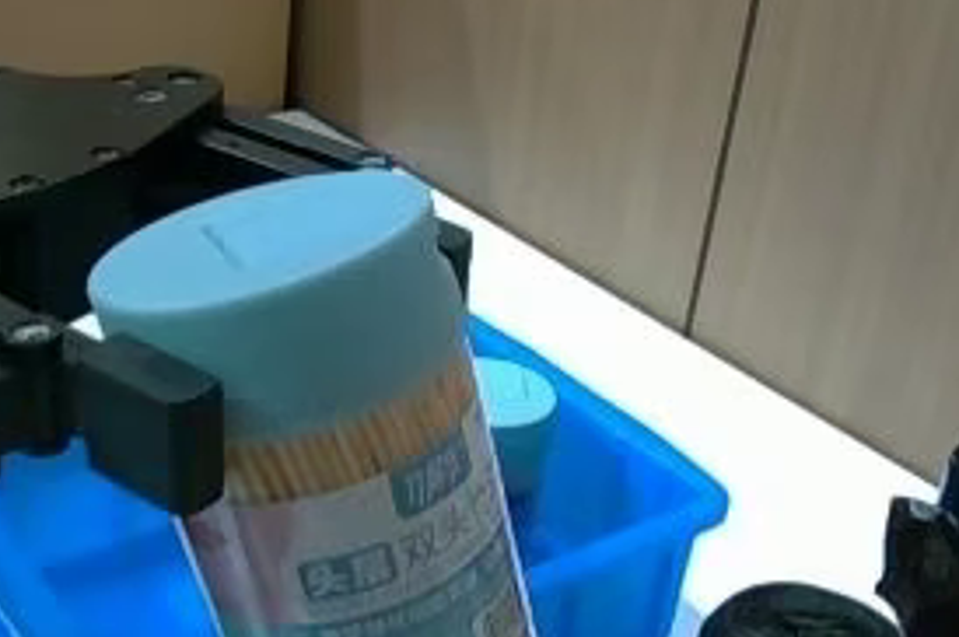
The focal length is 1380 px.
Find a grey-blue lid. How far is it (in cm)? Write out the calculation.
Position in the image: (281, 302)
Edges: (156, 342), (444, 266)
Size in pixels = √((444 - 156)² + (342 - 266)²) = 298 px
Physical size ≈ 3.8 cm
Depth = focal length × physical size / size in pixels = 1380 × 3.8 / 298 = 17.6 cm
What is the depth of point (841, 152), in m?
0.65
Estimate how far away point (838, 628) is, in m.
0.29
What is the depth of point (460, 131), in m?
0.86
